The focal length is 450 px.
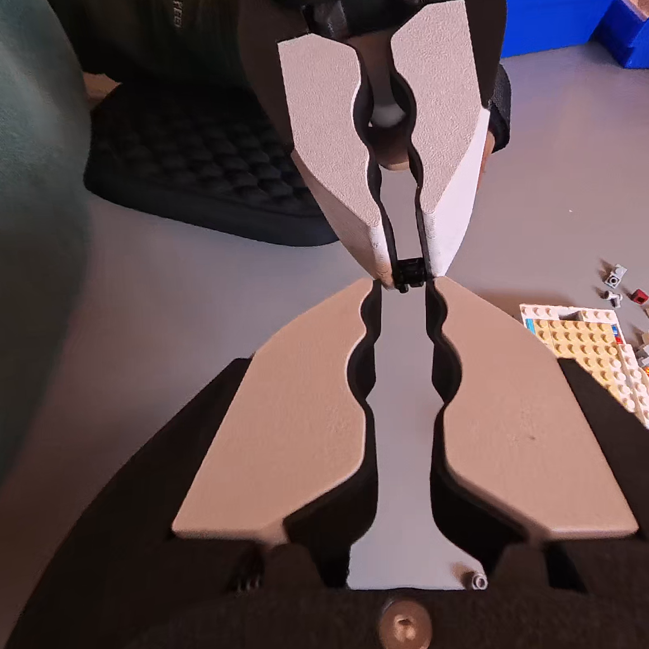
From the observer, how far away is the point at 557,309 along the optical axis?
24.9cm

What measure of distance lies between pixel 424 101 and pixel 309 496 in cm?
12.3

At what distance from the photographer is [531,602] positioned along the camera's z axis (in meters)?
0.049

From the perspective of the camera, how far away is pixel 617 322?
246 mm

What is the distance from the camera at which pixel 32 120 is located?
0.227 meters

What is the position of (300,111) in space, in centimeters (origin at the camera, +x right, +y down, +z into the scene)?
(-0.6, -7.0, 15.0)

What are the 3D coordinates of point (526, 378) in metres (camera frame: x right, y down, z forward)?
(0.041, 0.011, 0.085)

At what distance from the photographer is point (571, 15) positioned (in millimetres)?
407

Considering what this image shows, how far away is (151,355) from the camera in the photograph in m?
0.249

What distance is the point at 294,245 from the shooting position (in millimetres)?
288

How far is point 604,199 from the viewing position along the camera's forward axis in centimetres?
33.0

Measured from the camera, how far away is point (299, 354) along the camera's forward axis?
9.9 cm

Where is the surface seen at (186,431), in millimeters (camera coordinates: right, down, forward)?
(-23, 18, 85)
